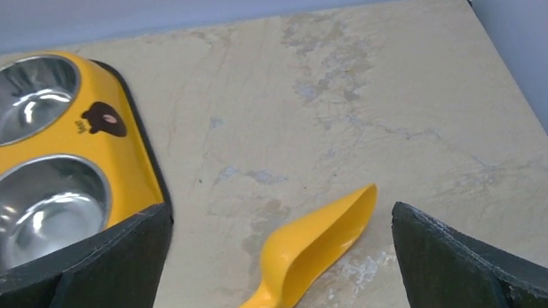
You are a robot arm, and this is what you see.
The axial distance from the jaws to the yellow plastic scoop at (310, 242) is 7 centimeters.
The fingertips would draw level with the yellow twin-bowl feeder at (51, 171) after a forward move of 17 centimeters.
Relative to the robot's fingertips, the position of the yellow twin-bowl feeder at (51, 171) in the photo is higher.
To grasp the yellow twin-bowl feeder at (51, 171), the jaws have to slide left.
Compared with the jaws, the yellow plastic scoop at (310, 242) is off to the right.
